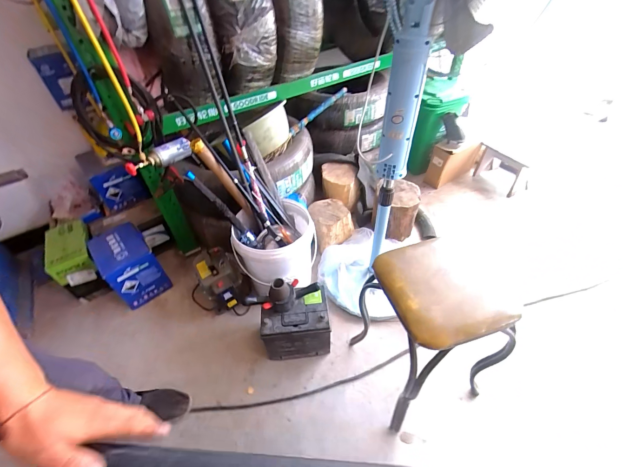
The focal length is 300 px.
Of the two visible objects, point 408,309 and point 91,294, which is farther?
point 91,294

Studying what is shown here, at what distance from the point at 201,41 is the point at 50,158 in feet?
3.002

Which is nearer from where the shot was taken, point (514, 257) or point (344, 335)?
point (344, 335)

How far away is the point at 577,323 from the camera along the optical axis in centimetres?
113.3

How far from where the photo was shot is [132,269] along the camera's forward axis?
1.139 meters

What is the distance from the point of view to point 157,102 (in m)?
1.057

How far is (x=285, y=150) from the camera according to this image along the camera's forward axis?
1387mm

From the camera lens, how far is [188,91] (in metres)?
1.057

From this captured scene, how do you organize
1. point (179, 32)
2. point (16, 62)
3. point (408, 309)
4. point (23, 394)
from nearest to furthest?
point (23, 394) < point (408, 309) < point (179, 32) < point (16, 62)

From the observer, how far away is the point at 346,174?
1.538 meters

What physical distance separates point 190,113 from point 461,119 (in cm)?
141.2

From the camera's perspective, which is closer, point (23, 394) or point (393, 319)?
point (23, 394)

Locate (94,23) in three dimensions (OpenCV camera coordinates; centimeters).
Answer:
(-58.0, -56.2, 79.0)

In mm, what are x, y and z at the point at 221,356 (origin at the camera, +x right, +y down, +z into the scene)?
(-333, 452, 1091)

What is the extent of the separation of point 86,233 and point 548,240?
2146mm

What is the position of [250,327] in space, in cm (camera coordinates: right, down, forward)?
(-23.9, 37.0, 116.7)

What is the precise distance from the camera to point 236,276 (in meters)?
1.192

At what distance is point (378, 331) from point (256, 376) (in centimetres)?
47.5

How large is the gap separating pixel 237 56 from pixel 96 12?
405mm

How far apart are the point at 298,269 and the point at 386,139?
53.6 centimetres

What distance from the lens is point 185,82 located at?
1.021 m

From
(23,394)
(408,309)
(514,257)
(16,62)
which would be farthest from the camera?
(514,257)

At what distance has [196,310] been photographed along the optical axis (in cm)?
122.7
